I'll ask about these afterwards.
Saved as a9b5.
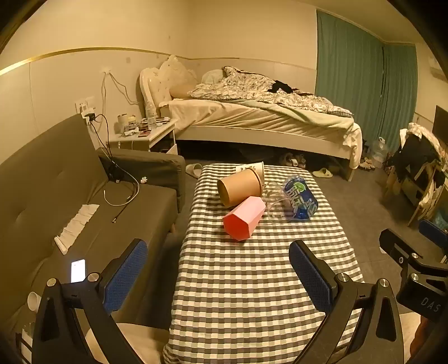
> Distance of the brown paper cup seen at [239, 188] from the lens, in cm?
39.9
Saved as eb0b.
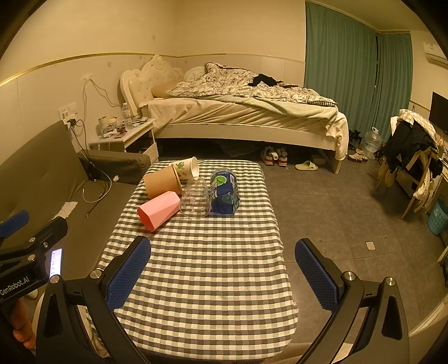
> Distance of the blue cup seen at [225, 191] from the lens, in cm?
39.2
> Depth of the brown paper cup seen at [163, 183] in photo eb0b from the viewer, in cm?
41.4
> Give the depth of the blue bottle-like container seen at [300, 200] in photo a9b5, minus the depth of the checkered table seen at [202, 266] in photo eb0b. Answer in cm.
6.6
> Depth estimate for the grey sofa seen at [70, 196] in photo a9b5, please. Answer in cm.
62.9
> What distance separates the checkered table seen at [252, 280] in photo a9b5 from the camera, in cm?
28.3
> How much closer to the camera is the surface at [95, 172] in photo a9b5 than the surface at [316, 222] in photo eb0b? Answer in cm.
23.7
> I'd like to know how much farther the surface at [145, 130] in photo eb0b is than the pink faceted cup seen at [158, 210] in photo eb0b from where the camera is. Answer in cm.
91.2
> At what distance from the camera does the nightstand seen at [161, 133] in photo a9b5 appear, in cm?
110.5
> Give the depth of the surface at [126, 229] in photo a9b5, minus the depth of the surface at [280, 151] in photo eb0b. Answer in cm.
-94.6
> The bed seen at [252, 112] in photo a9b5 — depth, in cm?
130.5
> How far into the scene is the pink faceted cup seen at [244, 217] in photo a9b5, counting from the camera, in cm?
32.8
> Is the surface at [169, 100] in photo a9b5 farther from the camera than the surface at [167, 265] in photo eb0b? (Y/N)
Y
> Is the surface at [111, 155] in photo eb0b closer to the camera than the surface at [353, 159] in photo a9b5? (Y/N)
Y
